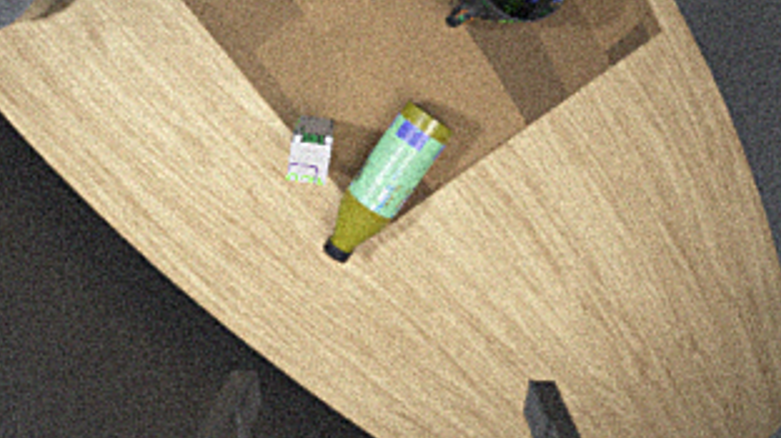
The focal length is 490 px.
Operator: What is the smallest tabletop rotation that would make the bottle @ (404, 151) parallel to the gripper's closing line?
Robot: 57 deg
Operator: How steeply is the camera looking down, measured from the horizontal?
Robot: 67 deg
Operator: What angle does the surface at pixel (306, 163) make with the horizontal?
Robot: 0 deg
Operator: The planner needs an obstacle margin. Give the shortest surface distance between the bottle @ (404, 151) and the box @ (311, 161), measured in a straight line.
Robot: 2.8cm
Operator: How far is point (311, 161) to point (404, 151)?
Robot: 8.4cm
